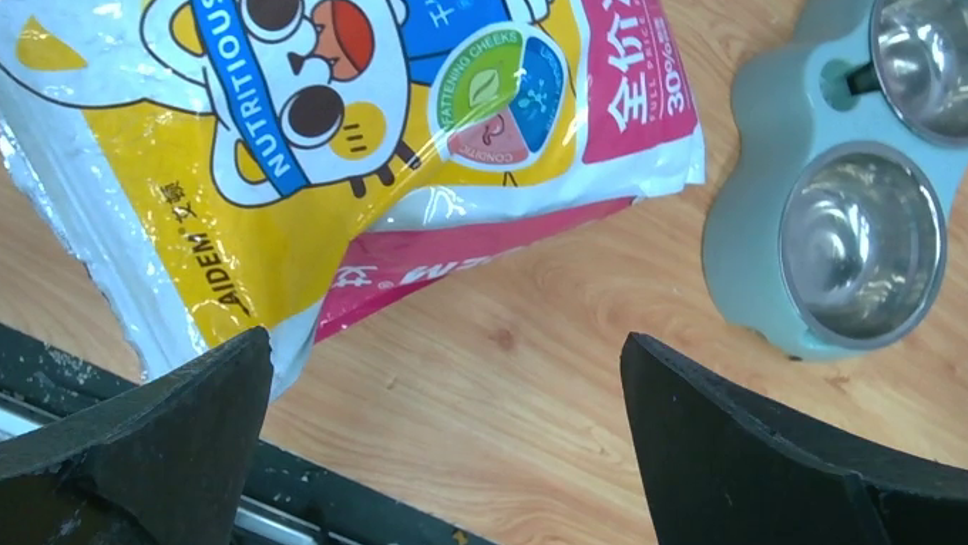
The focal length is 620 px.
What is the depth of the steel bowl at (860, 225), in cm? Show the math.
True size ≈ 13.2 cm
Edges: (862, 143), (862, 349)
Apparent size = 349 - 143 = 206 px
Distance = focal length * true size / apparent size = 620 * 13.2 / 206 = 39.7 cm
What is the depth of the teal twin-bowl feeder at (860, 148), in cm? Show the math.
True size ≈ 16.1 cm
Edges: (731, 94), (955, 189)
Apparent size = sqrt((955 - 731)^2 + (189 - 94)^2) = 243 px
Distance = focal length * true size / apparent size = 620 * 16.1 / 243 = 41.1 cm
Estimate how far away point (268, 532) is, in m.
0.352
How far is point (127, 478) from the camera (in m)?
0.082
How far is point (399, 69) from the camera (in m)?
0.227
